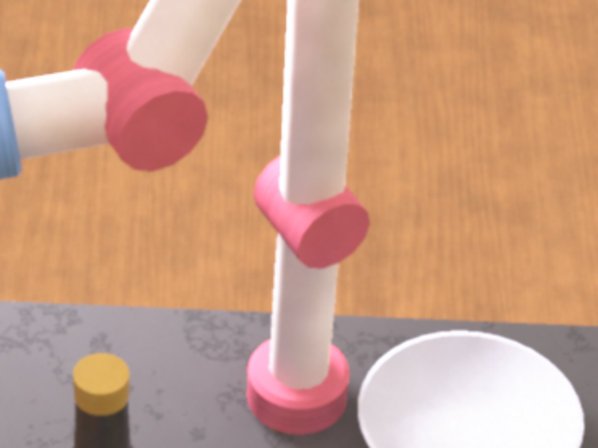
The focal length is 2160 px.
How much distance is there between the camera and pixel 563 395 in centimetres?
153.2

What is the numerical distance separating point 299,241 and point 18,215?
1.457 m

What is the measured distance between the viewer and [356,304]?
2724 mm

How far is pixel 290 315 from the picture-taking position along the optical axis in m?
1.474

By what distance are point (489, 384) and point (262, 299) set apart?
1.173m

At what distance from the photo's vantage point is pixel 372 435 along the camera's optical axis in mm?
1501

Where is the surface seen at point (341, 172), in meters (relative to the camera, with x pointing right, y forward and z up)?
(0.027, 1.392, 0.033)

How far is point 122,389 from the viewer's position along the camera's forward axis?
116.1 centimetres

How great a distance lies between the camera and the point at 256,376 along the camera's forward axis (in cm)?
152.8

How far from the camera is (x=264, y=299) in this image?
272.2 cm

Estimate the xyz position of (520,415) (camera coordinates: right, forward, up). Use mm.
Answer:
(159, 1550, -138)

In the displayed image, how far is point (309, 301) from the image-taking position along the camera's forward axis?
4.793 feet

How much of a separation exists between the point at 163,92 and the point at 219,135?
177.8 cm
